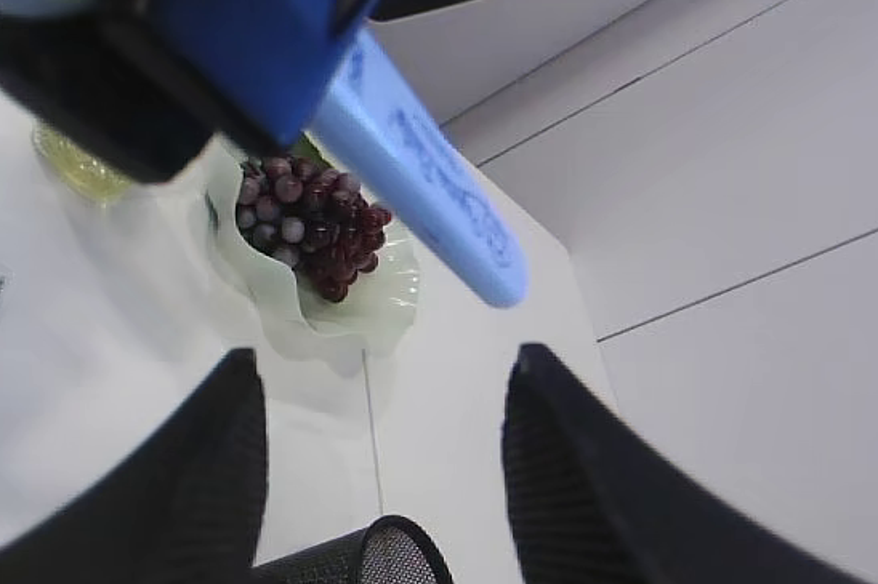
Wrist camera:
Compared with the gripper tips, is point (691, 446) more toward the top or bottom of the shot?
Bottom
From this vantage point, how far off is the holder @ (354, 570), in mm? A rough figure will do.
346 millimetres
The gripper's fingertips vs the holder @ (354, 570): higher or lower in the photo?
Higher
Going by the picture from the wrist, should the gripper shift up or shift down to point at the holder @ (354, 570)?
Down
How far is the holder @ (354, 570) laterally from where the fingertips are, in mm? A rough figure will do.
Left 11 millimetres
